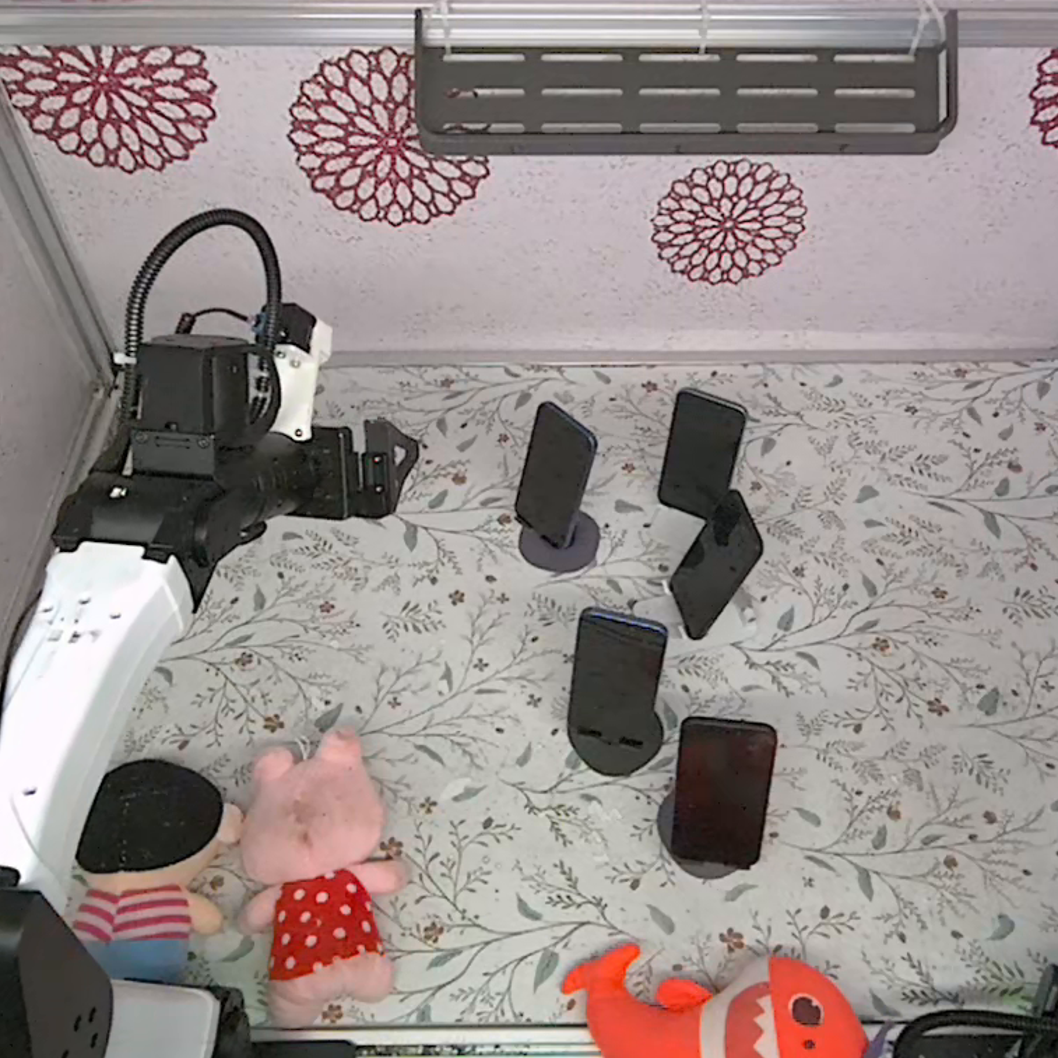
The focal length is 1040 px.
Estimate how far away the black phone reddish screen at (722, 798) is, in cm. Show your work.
True size ≈ 7.9 cm
Edges: (671, 787), (772, 810)
Size in the image = sqrt((772 - 671)^2 + (810 - 787)^2) = 104 px
Depth = focal length * true size / size in the image = 1040 * 7.9 / 104 = 79.0 cm
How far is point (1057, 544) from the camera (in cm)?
107.6
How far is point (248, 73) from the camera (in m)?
1.00
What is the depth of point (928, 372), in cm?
123.1
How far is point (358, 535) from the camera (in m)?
1.08
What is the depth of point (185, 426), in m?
0.60
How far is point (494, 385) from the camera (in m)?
1.22
